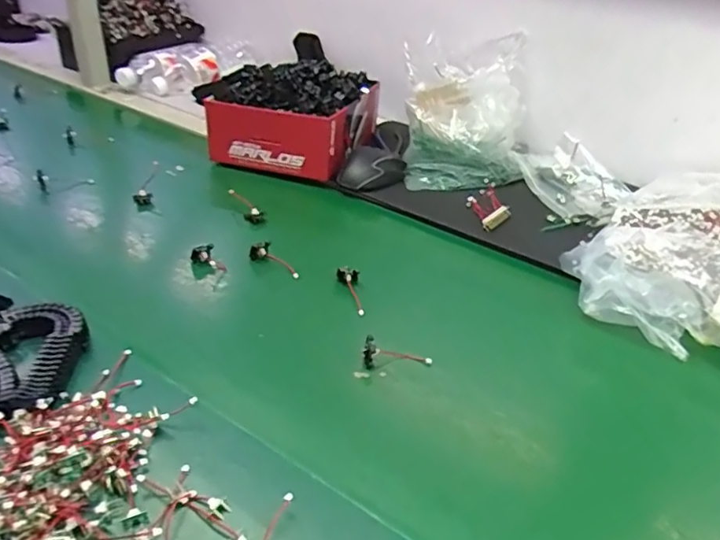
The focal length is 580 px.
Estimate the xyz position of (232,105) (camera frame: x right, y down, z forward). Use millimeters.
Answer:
(-174, -225, 802)

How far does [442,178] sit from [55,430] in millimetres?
596

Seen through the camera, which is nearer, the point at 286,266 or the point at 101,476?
the point at 101,476

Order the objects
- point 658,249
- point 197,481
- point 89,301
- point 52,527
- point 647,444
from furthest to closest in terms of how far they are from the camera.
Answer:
point 89,301, point 658,249, point 647,444, point 197,481, point 52,527

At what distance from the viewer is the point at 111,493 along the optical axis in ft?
1.278

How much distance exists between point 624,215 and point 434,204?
249 mm

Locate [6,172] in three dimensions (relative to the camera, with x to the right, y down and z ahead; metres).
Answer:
(-0.479, -0.132, 0.797)

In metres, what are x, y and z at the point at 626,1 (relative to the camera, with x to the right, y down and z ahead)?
(0.366, -0.368, 0.799)

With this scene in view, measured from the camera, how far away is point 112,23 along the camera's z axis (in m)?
1.144

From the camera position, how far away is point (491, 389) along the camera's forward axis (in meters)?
0.648

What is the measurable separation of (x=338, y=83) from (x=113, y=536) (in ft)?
2.308

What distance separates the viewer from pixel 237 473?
0.409m

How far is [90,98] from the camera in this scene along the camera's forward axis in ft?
3.470

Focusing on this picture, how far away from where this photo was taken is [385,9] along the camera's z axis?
4.130 ft

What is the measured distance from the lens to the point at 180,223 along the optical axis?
747 mm

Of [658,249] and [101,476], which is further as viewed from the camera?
[658,249]

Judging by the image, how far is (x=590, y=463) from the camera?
61.8cm

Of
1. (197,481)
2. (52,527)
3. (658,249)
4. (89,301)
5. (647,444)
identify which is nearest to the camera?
(52,527)

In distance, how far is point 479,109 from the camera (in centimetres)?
85.6

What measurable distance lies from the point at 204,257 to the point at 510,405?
372 mm

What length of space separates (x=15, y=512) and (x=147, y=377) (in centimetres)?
13.6

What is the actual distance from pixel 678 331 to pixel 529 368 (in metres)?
0.151
